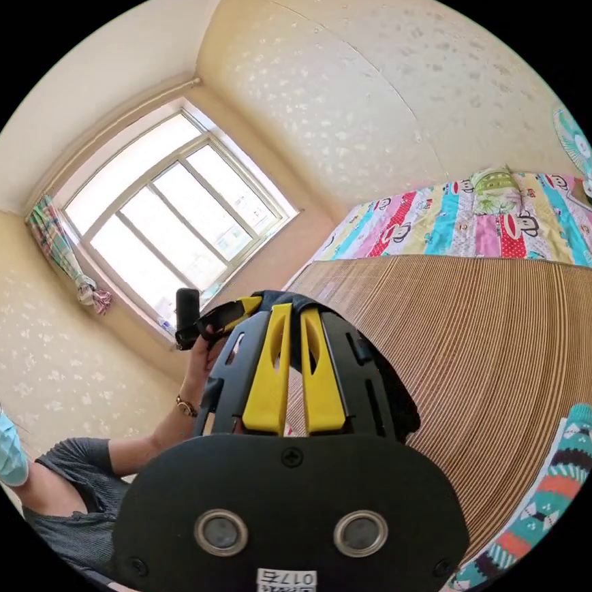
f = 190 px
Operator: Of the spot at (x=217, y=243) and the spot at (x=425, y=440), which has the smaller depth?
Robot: the spot at (x=425, y=440)
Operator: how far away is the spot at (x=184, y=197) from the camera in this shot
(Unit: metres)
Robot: 1.61 meters
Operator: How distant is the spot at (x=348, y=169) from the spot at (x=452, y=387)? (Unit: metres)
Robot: 1.68 meters
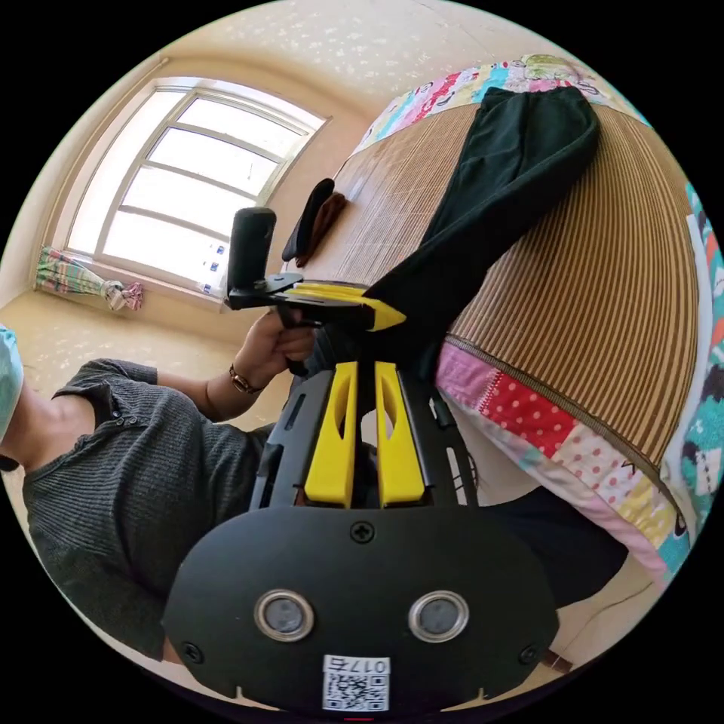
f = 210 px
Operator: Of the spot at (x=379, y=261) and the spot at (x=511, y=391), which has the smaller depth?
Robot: the spot at (x=511, y=391)
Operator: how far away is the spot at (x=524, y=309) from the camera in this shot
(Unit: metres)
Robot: 0.20 meters
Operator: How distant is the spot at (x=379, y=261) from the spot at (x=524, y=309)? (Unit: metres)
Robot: 0.33 meters
